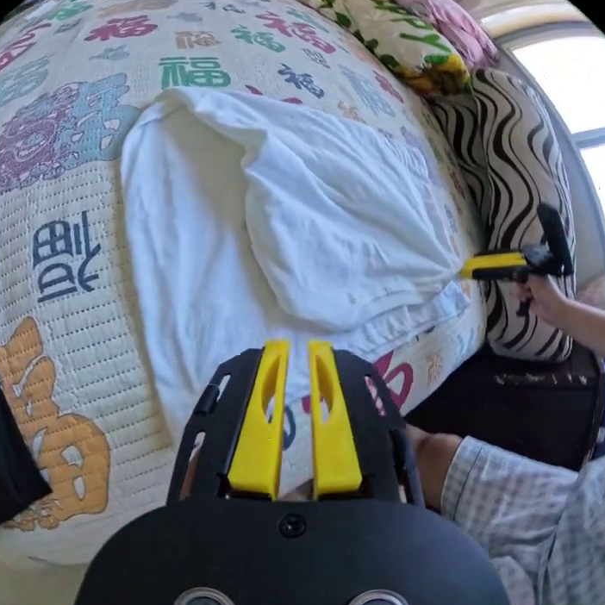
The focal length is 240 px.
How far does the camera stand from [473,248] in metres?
0.556

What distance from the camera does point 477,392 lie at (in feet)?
1.746

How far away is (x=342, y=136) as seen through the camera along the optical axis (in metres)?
0.286

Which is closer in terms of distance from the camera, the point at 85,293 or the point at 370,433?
the point at 370,433

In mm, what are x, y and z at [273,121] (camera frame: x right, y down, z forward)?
(-30, -201, 228)

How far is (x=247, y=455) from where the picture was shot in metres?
0.062

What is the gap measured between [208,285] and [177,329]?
1.62 inches

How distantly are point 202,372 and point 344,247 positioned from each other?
18.5cm

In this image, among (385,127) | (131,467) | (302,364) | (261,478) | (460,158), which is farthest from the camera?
(460,158)

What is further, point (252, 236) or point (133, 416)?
point (252, 236)

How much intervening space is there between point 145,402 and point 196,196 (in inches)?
6.59

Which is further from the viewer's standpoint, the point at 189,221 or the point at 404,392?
the point at 404,392

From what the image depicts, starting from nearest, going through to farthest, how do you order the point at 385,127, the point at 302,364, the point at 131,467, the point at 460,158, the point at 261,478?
the point at 261,478 → the point at 131,467 → the point at 302,364 → the point at 385,127 → the point at 460,158

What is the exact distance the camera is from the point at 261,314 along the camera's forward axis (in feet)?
0.661

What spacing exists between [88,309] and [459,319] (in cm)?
52.8

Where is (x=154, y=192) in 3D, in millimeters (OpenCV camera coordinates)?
(-116, -91, 163)

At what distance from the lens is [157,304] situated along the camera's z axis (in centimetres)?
15.6

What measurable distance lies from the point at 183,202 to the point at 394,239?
256mm

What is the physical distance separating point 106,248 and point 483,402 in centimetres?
79.1

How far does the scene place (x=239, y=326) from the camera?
0.619ft

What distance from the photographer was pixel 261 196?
20.4 centimetres

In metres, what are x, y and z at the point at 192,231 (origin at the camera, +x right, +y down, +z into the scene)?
(-0.086, -0.058, 0.177)

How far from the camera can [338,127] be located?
28.4 cm
